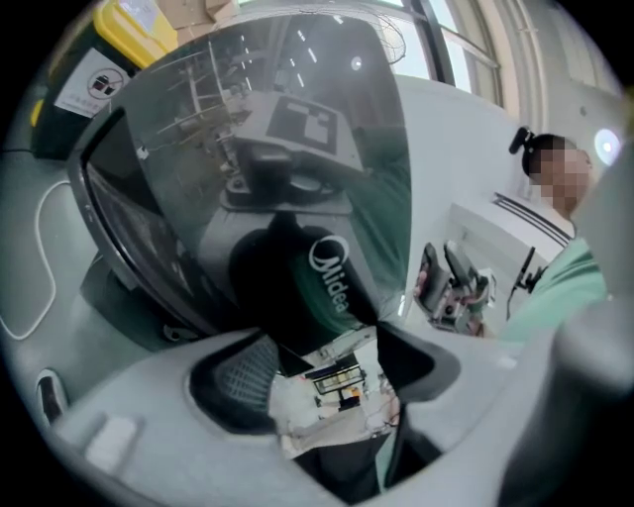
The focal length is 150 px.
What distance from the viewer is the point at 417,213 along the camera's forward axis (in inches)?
47.55

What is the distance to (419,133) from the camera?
791 millimetres

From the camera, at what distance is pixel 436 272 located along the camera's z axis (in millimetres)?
223

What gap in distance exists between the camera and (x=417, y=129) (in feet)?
2.533

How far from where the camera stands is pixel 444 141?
2.761 feet

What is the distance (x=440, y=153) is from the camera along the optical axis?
906 millimetres

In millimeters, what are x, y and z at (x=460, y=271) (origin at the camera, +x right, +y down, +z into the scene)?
(213, 32, 182)

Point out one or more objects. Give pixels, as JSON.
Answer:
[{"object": "round glass door", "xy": [267, 149]}]

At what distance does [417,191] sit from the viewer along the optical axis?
3.525 feet

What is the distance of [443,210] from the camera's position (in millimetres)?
1270
